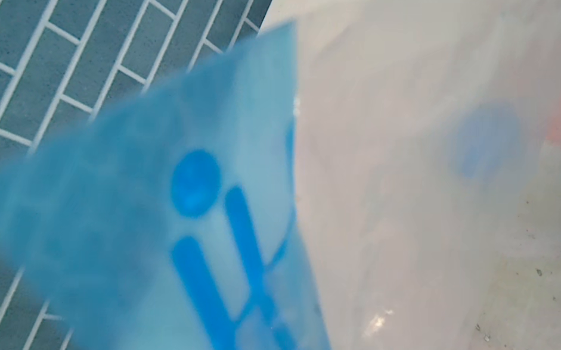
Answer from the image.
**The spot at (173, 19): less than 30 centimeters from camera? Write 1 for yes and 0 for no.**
0

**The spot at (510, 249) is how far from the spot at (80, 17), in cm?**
Estimated: 50.9 centimeters.

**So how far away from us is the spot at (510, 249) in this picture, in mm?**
Roughly 233 millimeters from the viewpoint.

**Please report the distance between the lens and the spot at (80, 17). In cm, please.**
The depth is 51.1 centimeters.

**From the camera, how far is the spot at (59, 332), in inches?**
The camera is 21.6 inches from the spot at (59, 332).

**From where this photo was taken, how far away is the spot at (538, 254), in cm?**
Maybe 22.0 centimeters.

